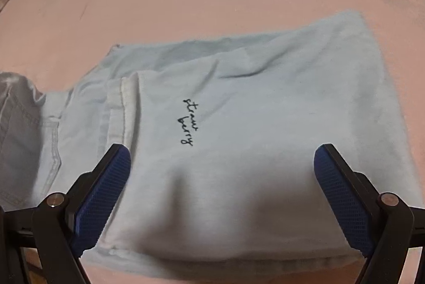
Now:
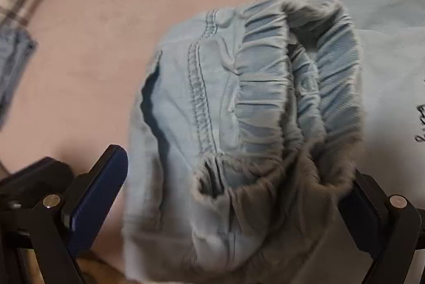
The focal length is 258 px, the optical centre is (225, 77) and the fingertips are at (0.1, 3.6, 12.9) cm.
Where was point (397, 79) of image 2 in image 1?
[166, 102]
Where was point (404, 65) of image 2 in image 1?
[172, 91]
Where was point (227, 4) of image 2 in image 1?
[87, 64]
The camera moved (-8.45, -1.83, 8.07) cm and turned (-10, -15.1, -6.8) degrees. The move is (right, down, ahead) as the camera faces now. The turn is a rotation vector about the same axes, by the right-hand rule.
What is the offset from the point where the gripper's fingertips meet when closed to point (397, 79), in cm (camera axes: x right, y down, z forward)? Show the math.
In image 1: (166, 102)
Lens distortion: too large to triangulate
Depth by eye ≈ 11.4 cm
Right of the camera ≈ 9.1 cm
Down from the camera ≈ 0.1 cm
Offset = (right, down, depth) − fingertips = (9.1, 0.1, 11.4) − (0.1, 3.6, 12.9) = (9.0, -3.5, -1.5) cm
Would closing now pinch that exact spot? no
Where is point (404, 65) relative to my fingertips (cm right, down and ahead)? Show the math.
In image 1: (172, 91)
Lens distortion: too large to triangulate
Depth by eye ≈ 11.3 cm
Right of the camera ≈ 9.6 cm
Down from the camera ≈ -0.7 cm
Offset = (right, down, depth) − fingertips = (9.6, -0.7, 11.3) − (0.1, 3.6, 12.9) = (9.5, -4.3, -1.6) cm
Would closing now pinch that exact spot? no
